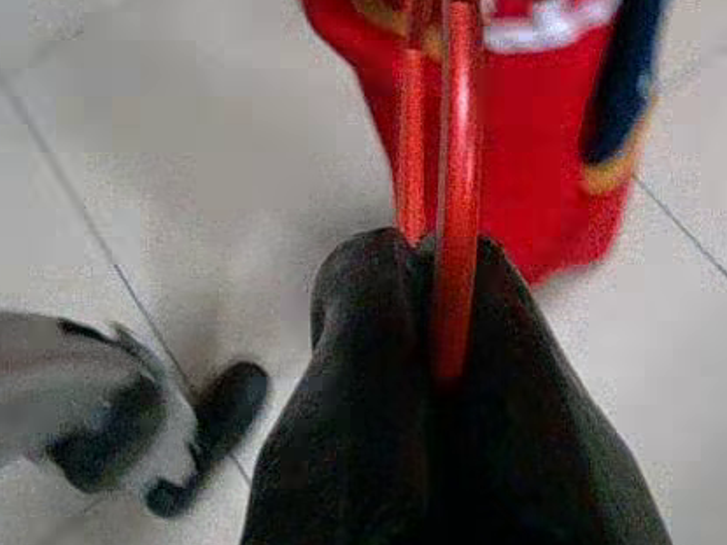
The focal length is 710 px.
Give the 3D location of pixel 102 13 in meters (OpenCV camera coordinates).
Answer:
(-0.351, -0.348, 0.927)

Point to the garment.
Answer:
[540,114]

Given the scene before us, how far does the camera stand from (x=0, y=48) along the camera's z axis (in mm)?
939

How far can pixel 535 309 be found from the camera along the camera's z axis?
2.95 inches

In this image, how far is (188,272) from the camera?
82.2 centimetres

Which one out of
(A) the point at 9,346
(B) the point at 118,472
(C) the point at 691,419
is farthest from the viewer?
(C) the point at 691,419

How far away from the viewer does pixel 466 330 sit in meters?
0.069

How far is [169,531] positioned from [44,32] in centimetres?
66.2

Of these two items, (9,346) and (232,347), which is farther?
(232,347)

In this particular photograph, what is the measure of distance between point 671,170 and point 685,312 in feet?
0.523

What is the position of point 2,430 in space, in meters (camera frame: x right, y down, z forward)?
(-0.179, 0.078, 0.355)

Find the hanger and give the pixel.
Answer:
(456, 149)

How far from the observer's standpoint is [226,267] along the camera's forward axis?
816 mm

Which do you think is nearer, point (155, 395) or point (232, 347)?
point (155, 395)

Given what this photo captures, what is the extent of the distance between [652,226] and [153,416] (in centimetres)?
55.9

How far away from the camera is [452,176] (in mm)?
70

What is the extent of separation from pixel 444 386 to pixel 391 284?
13mm

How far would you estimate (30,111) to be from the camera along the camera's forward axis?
90.8cm

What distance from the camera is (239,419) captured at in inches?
29.91
